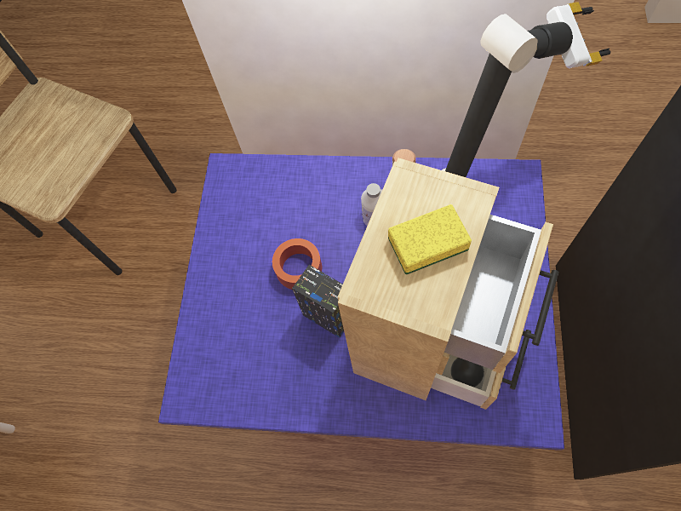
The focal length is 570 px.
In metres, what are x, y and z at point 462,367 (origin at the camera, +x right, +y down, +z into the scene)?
(0.244, 0.223, 1.146)

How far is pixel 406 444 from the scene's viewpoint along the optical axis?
5.956 feet

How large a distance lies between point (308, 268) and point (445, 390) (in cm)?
37.3

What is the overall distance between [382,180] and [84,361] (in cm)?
127.6

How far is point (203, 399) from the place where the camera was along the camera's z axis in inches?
48.80

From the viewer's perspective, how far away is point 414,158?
1.294 m

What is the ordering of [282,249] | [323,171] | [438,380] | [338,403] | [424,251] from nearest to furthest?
[424,251] < [438,380] < [338,403] < [282,249] < [323,171]

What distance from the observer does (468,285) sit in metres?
0.971

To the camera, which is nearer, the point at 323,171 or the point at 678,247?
the point at 678,247

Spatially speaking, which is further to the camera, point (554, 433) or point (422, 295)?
point (554, 433)

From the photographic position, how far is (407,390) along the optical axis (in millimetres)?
1186

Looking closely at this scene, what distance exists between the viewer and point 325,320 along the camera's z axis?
47.59 inches

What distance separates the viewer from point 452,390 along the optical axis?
1146 mm

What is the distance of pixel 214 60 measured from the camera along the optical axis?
1.475 metres

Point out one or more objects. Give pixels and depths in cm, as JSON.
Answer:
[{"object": "sponge", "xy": [429, 238], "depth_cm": 81.7}, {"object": "box", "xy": [319, 299], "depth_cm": 112.9}, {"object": "ball", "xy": [466, 372], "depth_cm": 114.1}]

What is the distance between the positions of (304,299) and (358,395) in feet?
0.803

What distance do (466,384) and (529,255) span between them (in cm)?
37.6

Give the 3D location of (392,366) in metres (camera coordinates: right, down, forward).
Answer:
(0.095, 0.202, 1.045)
